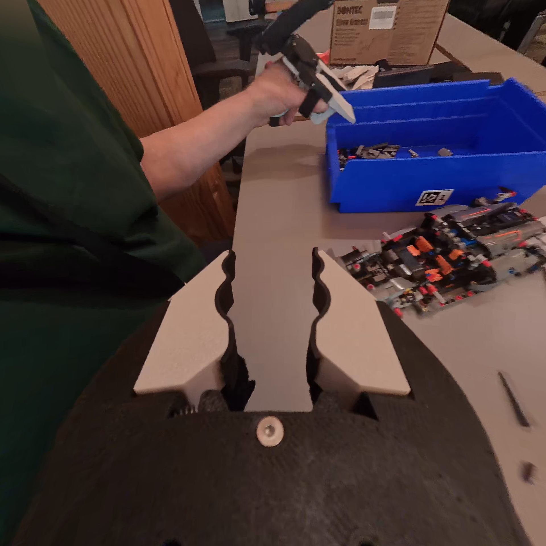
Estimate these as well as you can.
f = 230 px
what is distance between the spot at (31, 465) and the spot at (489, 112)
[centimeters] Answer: It comes to 70.8 cm.
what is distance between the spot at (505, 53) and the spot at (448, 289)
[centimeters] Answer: It comes to 87.0 cm.
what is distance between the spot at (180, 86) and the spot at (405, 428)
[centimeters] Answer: It comes to 66.8 cm.
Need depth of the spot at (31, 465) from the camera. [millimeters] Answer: Maybe 131 mm.
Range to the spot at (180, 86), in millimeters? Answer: Maybe 498 mm.
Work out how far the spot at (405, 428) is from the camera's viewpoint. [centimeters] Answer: 5.4 cm.
